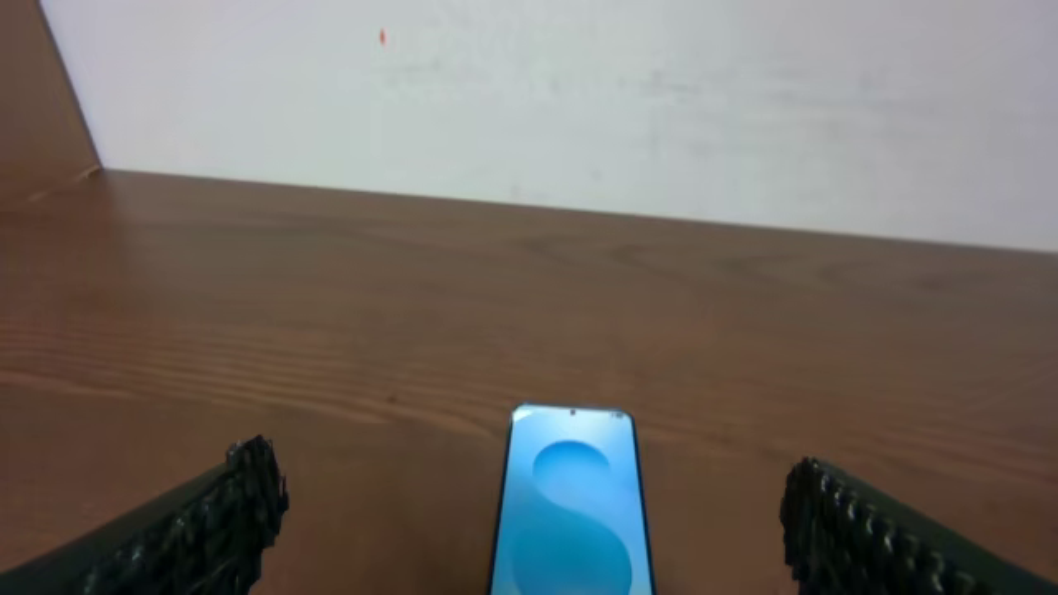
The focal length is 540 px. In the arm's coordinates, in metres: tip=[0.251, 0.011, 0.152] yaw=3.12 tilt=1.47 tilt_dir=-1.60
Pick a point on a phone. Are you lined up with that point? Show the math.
Phone: at (571, 542)
Spot straight below the gripper: below the image
Offset right in the image ~ 0.028 m
Offset up in the image ~ 0.094 m
Image right, in the arm's axes = (cos(yaw), sin(yaw)) = (cos(3.12), sin(3.12)) = (-1.000, 0.022)
Image up, in the arm's axes = (-sin(yaw), cos(yaw)) = (-0.022, -1.000)
Move = offset right * image right + offset up * image up = 0.028 * (-1.000, 0.022) + 0.094 * (-0.022, -1.000) = (-0.030, -0.093) m
Target = tip + move = (0.251, 0.011) + (-0.030, -0.093) = (0.221, -0.082) m
Distance to move = sqrt((-0.030)**2 + (-0.093)**2) = 0.098 m
Lined up (within 0.02 m)? 0.098 >= 0.02, so no
